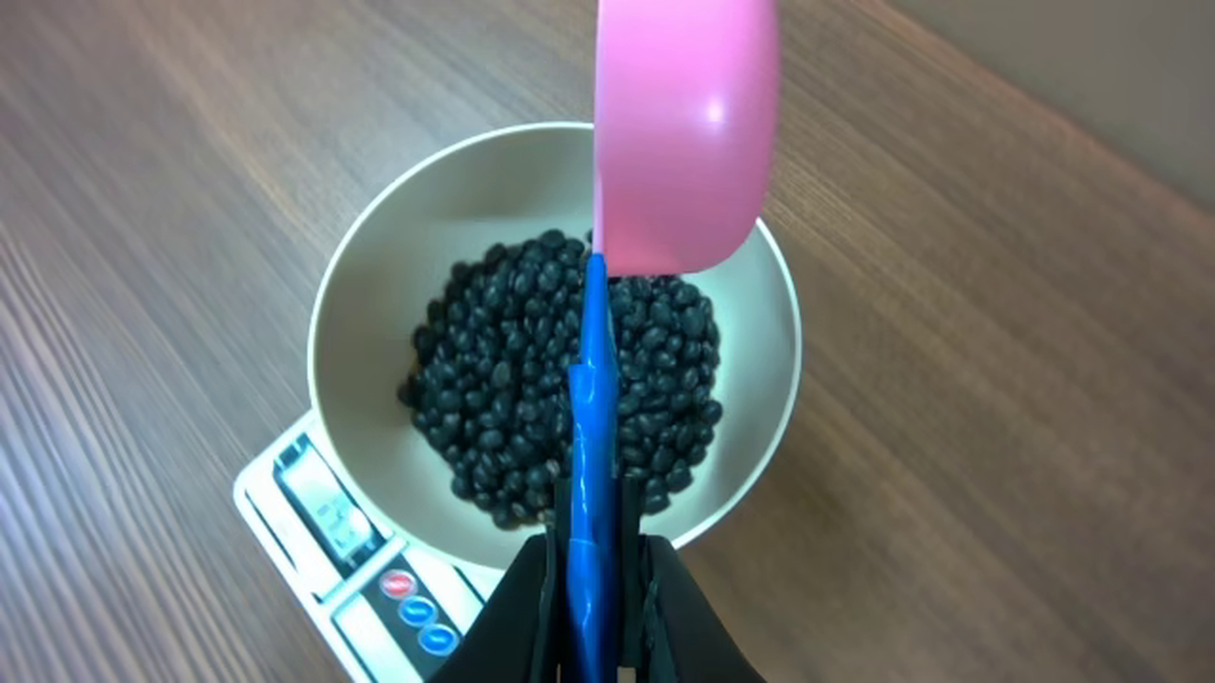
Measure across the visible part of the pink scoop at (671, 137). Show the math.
True size ≈ 3.3 cm
Edges: (597, 137), (773, 137)
Size in pixels = 773 - 597 = 176 px
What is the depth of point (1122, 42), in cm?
32.2
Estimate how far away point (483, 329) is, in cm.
25.7
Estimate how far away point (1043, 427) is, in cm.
29.3
